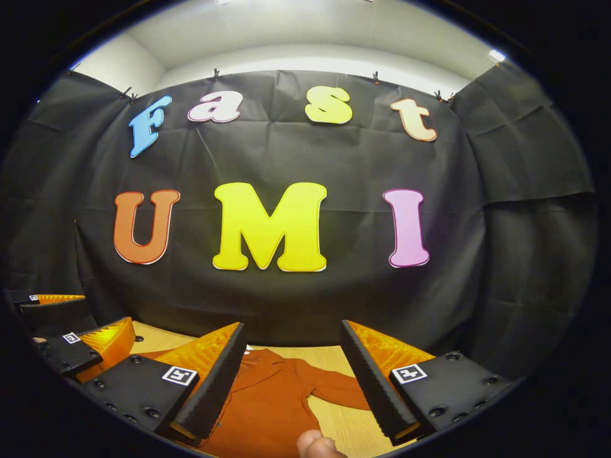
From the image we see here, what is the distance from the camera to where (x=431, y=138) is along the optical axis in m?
0.677

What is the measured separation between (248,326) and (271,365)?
175mm

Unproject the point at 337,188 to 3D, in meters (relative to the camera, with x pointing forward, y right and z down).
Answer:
(0.629, 0.103, -0.145)

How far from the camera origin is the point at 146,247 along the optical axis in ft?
1.750

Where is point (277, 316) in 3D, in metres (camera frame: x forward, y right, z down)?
(0.591, -0.087, 0.317)

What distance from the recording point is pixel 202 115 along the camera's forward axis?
612 millimetres

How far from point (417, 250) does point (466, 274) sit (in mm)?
323

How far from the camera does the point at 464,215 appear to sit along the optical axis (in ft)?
2.177

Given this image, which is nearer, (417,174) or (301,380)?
(301,380)

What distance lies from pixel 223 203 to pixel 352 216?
0.402 m

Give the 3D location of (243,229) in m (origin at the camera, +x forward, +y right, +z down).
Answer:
(0.578, -0.182, 0.001)

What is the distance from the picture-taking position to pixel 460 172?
0.671 meters

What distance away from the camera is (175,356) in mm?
70

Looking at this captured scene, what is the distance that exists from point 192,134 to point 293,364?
96.0 centimetres

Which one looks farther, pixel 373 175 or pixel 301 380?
pixel 373 175

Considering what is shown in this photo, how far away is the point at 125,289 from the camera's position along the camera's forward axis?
1.705ft

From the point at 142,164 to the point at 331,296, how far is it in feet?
2.857

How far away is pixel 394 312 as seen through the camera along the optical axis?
0.641 m

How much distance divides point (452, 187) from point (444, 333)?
2.366 feet

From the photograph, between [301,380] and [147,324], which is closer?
[301,380]

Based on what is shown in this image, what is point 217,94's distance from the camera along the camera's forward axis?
24.85 inches
